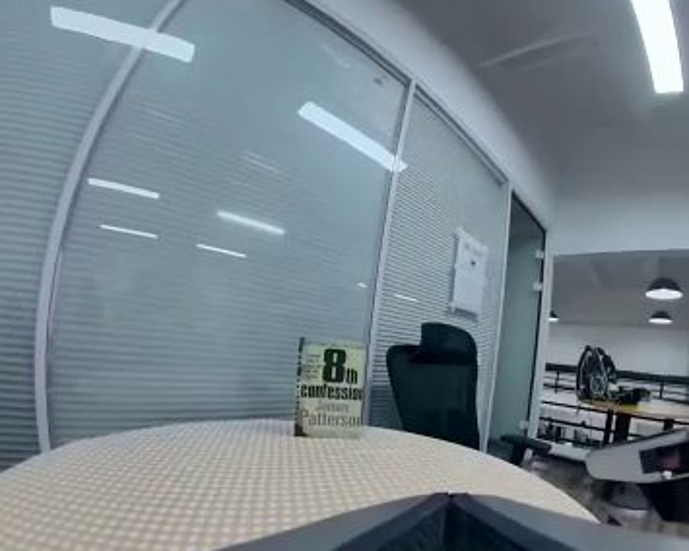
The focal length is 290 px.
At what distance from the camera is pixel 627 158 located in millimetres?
2025

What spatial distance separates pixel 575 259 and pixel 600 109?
1504mm

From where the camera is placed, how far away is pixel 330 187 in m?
1.192

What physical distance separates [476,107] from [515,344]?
1.982 meters

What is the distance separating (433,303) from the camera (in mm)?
1460

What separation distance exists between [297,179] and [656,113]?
3.169 metres

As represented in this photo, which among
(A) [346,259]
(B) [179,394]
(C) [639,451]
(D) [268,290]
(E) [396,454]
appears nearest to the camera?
(C) [639,451]

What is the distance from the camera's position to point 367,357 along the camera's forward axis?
1188mm

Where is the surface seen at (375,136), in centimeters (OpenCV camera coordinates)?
(11.4, -63.1, 134.5)

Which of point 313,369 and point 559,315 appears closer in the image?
point 313,369

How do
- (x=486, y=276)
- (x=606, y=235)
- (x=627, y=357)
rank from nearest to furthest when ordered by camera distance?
(x=486, y=276) < (x=606, y=235) < (x=627, y=357)

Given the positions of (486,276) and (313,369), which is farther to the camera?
(486,276)

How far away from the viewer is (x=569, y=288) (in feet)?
12.263

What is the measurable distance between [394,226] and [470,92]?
131.8 cm

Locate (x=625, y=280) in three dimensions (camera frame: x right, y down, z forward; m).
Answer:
(4.007, -0.189, 3.081)

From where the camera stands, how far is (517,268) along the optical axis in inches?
98.08

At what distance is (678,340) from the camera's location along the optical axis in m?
2.437

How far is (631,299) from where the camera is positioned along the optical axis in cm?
297.5

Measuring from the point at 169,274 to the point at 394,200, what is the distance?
0.947 meters

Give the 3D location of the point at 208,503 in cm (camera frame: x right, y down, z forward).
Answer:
(-22.4, 31.0, 35.5)

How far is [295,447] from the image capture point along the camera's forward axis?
0.612 m

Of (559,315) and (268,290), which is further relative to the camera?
(559,315)

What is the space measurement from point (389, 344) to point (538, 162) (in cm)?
244.4
